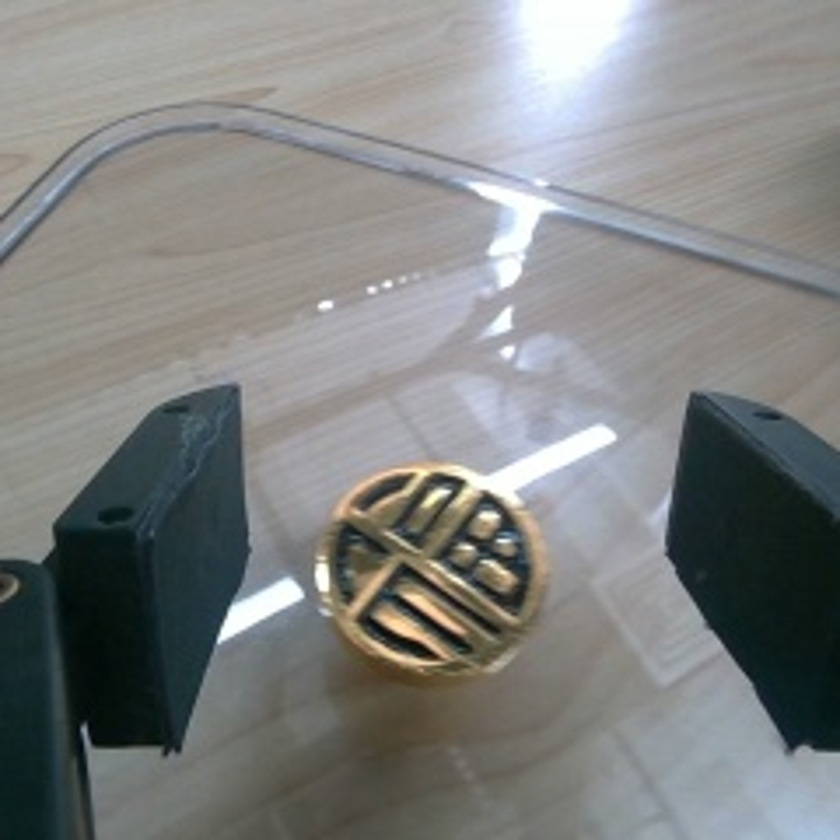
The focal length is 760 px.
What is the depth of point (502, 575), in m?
0.109
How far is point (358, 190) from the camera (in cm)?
20.3
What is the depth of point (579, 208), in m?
0.206
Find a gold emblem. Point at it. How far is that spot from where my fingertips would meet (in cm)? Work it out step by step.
Where the fingertips would meet: pixel (456, 471), depth ≈ 11.4 cm
Gold emblem: pixel (432, 558), depth ≈ 10.9 cm
Ahead = object depth − fingertip depth = 10.9 − 11.4 = -0.5 cm
Right of the fingertips ≈ -0.4 cm
Down from the fingertips ≈ 1.2 cm
Straight-line distance = √(ahead² + right² + down²) = √((-0.5)² + (-0.4)² + 1.2²) = 1.4 cm
